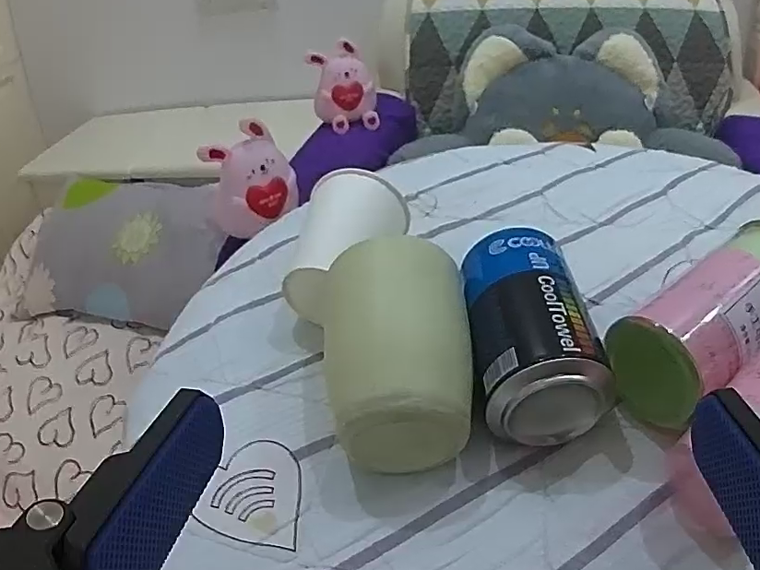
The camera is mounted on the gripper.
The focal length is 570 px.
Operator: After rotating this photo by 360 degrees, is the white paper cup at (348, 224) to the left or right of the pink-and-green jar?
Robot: Left.
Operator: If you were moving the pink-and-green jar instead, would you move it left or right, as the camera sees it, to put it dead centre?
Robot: Left.
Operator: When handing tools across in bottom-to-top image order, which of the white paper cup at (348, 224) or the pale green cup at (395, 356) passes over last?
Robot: The white paper cup.
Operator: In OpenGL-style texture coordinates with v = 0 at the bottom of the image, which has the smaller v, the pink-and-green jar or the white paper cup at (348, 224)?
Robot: The pink-and-green jar.
